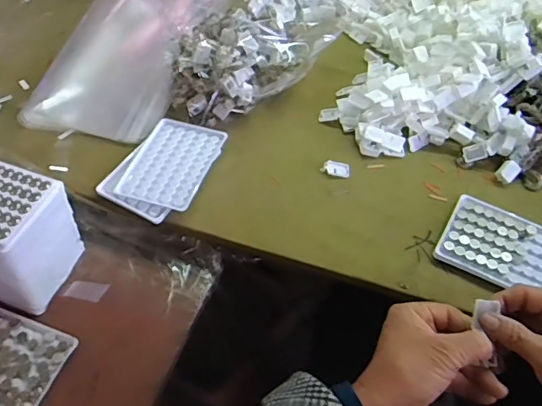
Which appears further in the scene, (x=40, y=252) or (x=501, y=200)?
(x=501, y=200)

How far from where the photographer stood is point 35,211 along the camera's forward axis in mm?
514

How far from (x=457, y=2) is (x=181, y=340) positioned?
2.006 ft

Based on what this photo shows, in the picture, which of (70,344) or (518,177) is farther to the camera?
(518,177)

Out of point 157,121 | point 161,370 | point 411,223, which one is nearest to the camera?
point 161,370

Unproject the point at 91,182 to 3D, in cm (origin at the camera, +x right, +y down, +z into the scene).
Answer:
(-21.6, -2.5, 61.7)

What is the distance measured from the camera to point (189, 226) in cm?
57.2

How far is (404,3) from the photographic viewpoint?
0.78 m

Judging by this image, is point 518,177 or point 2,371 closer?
point 2,371

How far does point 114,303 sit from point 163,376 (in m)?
0.10

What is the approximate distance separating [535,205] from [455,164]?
102 mm

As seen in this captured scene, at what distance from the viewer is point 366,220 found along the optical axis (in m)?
0.59

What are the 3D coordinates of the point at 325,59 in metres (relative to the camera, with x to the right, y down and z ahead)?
(0.082, -0.214, 0.758)

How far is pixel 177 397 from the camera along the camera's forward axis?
3.413 ft

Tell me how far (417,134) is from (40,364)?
505mm

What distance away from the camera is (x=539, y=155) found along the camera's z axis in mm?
603

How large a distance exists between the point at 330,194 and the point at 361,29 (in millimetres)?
321

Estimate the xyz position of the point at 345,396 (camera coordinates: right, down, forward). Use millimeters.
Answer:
(54, 141, 370)

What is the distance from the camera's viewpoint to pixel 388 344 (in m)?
0.40

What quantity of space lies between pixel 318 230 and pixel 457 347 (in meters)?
0.22

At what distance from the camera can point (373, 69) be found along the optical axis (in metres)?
0.71

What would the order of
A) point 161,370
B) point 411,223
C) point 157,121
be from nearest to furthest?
point 161,370 → point 411,223 → point 157,121

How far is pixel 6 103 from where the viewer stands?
2.301 feet
